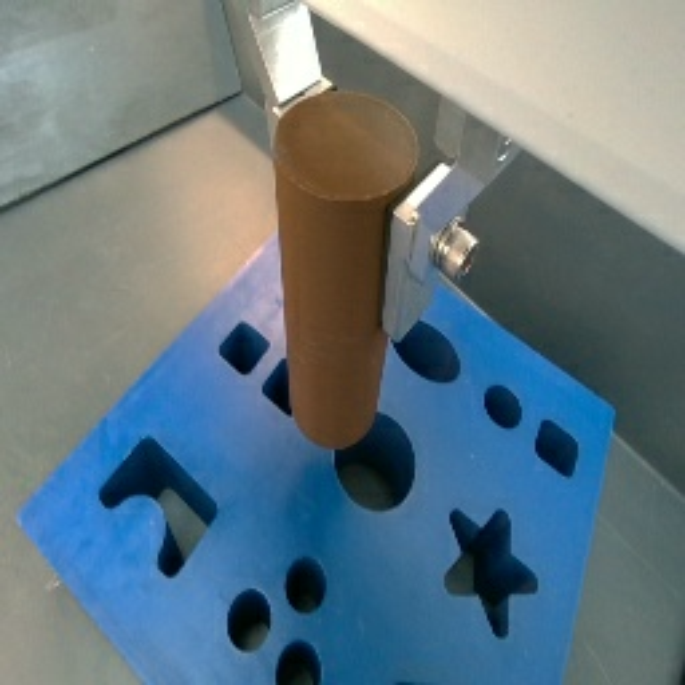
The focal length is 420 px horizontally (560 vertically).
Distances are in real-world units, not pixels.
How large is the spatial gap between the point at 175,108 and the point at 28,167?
13.6 centimetres

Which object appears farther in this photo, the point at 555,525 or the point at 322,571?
the point at 555,525

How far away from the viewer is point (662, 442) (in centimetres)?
28.5

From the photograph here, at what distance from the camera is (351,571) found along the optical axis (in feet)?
0.631

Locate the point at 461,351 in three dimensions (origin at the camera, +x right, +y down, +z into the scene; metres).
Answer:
(0.079, 0.005, 0.260)

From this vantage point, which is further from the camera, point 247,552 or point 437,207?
point 247,552

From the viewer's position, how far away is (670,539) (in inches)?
10.70

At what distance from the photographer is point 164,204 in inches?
14.34

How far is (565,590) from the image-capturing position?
7.82 inches

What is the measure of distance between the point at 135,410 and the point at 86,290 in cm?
13.8

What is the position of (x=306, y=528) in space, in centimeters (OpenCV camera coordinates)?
(-1.3, 6.7, 19.9)

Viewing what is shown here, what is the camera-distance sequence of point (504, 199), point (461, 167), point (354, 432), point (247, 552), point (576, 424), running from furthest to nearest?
point (504, 199) → point (576, 424) → point (247, 552) → point (354, 432) → point (461, 167)

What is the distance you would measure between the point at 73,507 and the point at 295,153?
16.7cm

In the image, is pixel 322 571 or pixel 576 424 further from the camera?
pixel 576 424

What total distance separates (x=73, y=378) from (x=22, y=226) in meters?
0.132

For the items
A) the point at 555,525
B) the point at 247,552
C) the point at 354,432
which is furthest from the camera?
the point at 555,525

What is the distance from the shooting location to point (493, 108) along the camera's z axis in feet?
0.246

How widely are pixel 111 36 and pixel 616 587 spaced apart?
51.9cm

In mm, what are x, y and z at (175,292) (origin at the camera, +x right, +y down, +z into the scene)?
(-123, -28, 321)

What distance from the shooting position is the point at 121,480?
20.9cm

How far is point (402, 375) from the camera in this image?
0.808ft

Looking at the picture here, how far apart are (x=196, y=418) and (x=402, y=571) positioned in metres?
0.119

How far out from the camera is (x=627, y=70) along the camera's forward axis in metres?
0.061
